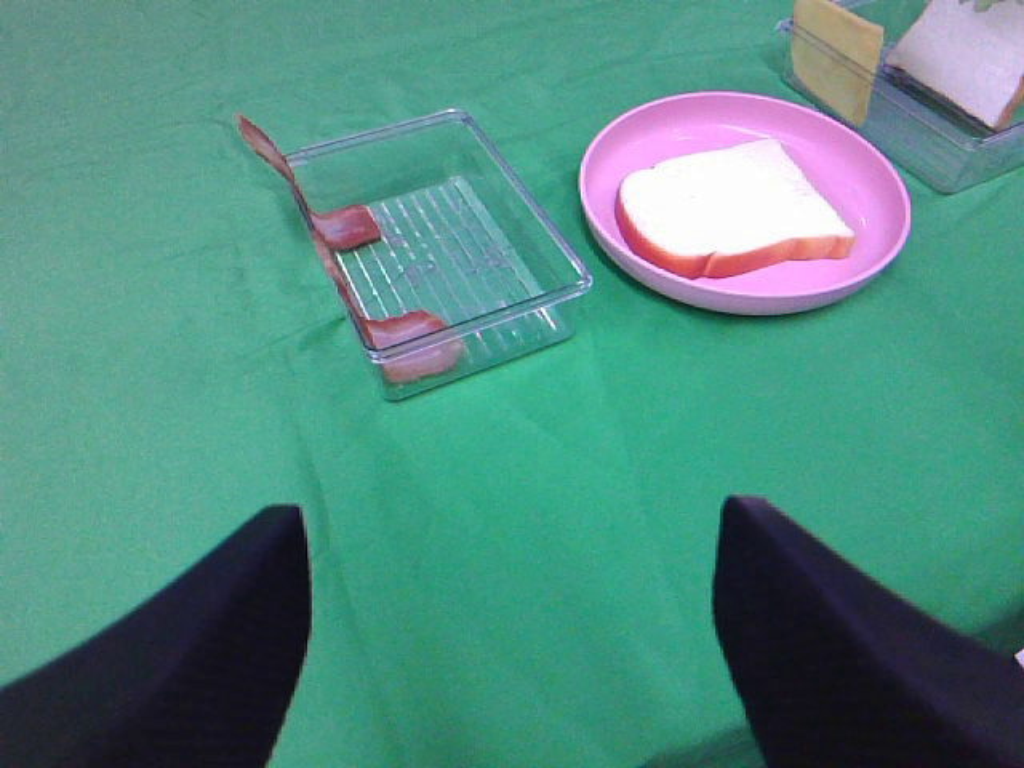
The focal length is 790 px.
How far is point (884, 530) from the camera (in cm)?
39.2
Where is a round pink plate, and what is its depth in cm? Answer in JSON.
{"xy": [861, 184], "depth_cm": 54.1}
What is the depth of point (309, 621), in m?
0.12
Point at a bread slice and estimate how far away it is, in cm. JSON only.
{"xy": [730, 212], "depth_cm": 50.7}
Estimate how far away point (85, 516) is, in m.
0.40
